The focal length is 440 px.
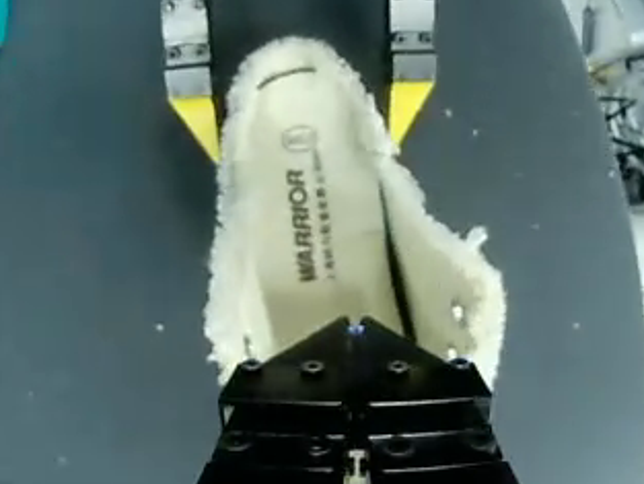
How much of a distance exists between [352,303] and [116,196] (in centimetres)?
13.8

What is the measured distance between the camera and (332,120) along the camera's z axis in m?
0.187

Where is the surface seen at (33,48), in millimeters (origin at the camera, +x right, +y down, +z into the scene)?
(-187, -111, 210)

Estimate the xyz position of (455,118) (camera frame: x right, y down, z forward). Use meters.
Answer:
(0.074, -0.067, 0.224)

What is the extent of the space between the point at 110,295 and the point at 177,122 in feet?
0.336

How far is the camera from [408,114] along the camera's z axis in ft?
0.618

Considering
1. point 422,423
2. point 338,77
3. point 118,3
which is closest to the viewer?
point 422,423

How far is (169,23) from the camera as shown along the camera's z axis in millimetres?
159

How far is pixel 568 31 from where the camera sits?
225mm

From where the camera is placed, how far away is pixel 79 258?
219mm

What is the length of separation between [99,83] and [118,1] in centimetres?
5.3

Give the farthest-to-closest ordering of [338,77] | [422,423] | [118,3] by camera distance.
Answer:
[118,3] → [338,77] → [422,423]

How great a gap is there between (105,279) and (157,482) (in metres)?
0.130

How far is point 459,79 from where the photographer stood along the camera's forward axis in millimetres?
223

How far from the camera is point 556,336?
0.234 meters

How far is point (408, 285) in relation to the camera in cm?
17.6

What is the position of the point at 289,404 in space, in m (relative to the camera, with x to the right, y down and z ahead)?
(-0.007, 0.033, 0.085)

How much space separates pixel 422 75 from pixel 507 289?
0.130 meters

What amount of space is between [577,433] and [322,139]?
0.831ft

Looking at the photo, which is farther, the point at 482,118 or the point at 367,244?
the point at 482,118

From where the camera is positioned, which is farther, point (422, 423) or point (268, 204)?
point (268, 204)

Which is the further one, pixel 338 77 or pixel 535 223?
pixel 535 223

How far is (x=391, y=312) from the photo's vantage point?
0.620 feet
